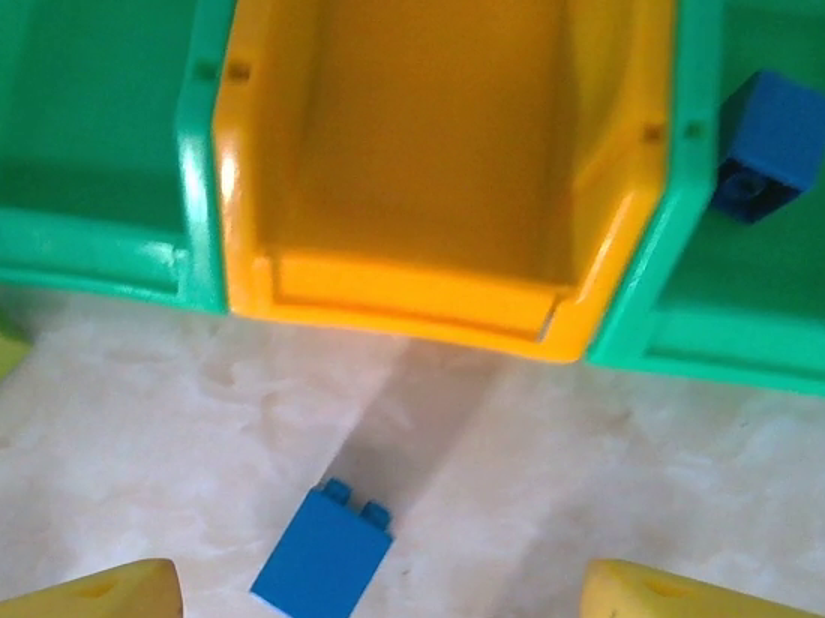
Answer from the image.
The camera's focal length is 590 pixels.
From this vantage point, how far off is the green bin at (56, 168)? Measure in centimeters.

~23.1 centimeters

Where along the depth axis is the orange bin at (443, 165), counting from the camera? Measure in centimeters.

~23.4 centimeters

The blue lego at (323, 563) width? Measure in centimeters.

~3.1 centimeters

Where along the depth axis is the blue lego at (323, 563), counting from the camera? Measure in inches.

~7.5 inches

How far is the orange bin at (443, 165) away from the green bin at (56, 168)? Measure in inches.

~6.0 inches

